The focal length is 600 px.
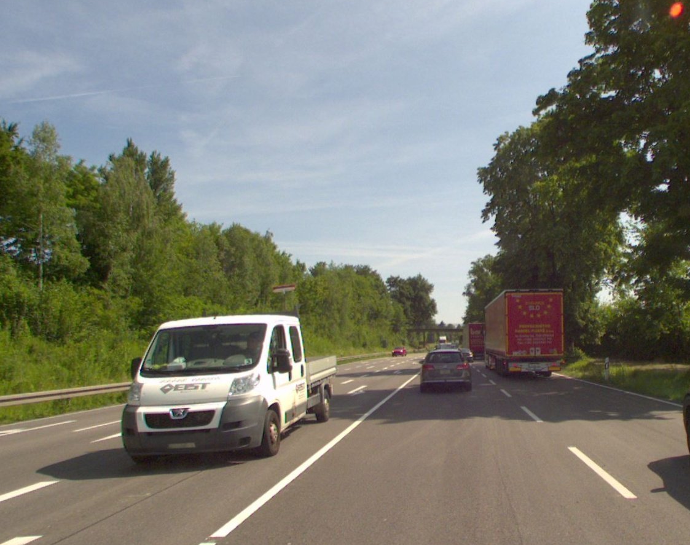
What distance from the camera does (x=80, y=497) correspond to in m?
6.86

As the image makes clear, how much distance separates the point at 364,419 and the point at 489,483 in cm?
668

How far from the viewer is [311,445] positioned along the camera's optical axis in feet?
30.9

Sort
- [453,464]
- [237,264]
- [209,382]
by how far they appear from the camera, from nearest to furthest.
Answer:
[453,464] < [209,382] < [237,264]

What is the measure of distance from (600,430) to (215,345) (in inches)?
269

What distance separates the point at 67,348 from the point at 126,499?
103 ft

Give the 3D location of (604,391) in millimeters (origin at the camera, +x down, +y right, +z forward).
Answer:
(3718, 8358, 17825)

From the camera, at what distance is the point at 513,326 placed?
24792 mm

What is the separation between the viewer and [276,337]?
9797 mm

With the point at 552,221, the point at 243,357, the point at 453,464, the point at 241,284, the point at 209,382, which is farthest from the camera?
the point at 241,284

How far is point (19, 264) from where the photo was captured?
1789 inches

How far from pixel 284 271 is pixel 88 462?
65.5 m

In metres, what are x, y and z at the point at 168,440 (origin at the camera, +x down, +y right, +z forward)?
(2.22, -2.28, 8.20)

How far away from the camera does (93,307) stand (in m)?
37.7

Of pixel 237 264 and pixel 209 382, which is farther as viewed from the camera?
pixel 237 264

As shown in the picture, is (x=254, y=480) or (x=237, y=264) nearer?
(x=254, y=480)

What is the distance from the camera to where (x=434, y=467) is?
7228mm

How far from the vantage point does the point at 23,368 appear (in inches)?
1142

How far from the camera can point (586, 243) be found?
40.0 metres

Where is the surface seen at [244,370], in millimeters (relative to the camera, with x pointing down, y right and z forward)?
(1394, -1378, 8759)

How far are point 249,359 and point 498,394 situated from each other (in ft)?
37.2

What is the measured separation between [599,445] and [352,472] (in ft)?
12.4

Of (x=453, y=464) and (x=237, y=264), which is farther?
(x=237, y=264)
